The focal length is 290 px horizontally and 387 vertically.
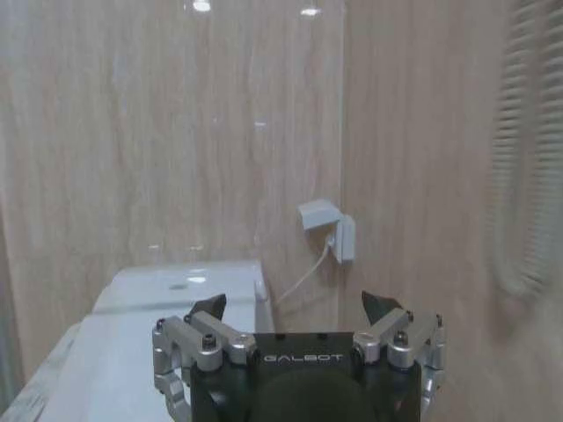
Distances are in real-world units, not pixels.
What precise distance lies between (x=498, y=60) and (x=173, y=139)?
783mm

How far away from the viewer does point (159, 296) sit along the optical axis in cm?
66.1

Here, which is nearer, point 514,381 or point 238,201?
point 514,381

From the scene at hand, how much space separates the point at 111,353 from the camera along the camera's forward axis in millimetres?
546

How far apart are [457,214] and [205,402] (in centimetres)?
40.4

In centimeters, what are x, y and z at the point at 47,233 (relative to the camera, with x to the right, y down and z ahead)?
(-71.4, 4.1, 85.9)

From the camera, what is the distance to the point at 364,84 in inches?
28.50

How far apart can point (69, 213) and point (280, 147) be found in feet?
2.14

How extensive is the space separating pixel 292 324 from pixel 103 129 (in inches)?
28.82

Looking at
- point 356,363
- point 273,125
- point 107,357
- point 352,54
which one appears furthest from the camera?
point 273,125

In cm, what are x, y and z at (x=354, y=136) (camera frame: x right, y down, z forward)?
(19.7, -16.4, 79.5)

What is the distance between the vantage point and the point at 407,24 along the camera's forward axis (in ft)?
1.74

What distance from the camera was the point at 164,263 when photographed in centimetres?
90.9

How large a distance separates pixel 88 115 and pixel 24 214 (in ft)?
0.97

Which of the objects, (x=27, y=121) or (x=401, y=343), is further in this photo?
(x=27, y=121)

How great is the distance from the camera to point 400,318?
154 mm

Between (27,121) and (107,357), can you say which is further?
(27,121)

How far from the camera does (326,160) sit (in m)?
0.91

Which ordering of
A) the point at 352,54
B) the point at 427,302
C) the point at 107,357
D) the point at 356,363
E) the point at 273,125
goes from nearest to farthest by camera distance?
the point at 356,363 < the point at 427,302 < the point at 107,357 < the point at 352,54 < the point at 273,125

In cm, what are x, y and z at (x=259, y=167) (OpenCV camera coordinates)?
(-7.4, -11.2, 89.6)

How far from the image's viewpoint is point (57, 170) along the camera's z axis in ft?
2.76

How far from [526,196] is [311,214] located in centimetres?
52.8

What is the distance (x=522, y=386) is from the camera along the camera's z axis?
309 mm
